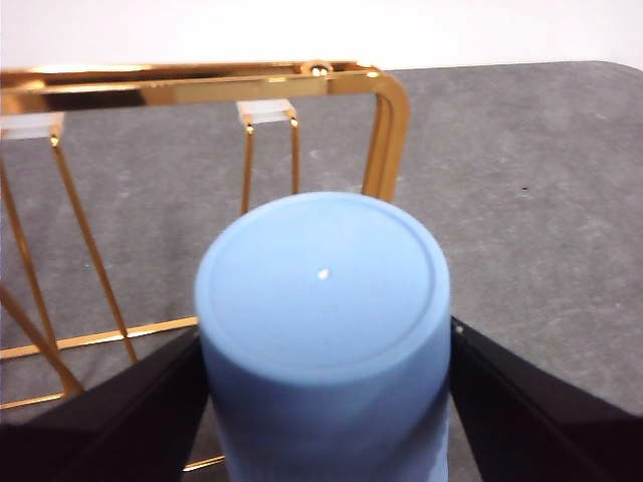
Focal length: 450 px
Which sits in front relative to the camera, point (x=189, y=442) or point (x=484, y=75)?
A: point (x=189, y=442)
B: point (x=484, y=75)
A
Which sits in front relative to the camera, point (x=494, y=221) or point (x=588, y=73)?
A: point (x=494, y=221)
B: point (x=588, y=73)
A
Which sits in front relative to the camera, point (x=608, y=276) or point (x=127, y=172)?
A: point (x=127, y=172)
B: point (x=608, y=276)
B
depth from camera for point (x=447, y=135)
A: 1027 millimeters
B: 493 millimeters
B
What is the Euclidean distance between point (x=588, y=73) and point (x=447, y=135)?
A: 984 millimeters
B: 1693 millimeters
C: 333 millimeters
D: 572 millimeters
C
